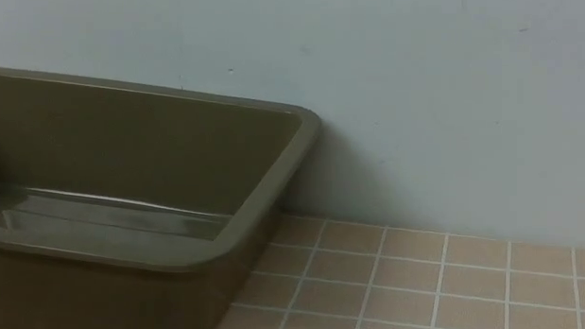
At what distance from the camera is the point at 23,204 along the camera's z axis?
70.2cm

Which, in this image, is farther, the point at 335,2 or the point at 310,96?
the point at 310,96

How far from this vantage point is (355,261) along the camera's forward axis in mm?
630

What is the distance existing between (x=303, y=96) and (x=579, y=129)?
204 mm

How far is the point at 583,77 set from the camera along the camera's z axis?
57.6 centimetres

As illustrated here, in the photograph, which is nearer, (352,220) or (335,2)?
(335,2)

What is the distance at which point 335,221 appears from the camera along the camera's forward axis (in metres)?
0.69

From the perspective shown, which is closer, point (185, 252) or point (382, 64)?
point (185, 252)

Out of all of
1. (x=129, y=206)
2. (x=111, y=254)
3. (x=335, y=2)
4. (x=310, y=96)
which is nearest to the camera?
(x=111, y=254)

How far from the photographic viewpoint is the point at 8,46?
702 millimetres

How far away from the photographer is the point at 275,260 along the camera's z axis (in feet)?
2.07

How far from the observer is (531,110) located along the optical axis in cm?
59.9

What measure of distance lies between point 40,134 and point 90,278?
0.778ft

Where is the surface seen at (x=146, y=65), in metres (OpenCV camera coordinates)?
(-0.110, -0.075, 0.674)

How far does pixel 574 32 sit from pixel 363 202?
0.696 ft

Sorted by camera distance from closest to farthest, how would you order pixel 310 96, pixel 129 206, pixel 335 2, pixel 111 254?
pixel 111 254 → pixel 335 2 → pixel 310 96 → pixel 129 206

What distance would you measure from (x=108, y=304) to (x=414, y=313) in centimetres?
19.6

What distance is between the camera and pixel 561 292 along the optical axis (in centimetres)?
58.8

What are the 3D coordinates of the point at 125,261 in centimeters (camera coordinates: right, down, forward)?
(-8.8, 5.1, 46.7)

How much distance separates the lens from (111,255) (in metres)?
0.47

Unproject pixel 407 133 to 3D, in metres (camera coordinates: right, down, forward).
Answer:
(0.086, -0.023, 0.636)

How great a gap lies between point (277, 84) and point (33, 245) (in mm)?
233

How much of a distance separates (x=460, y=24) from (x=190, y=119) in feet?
0.71
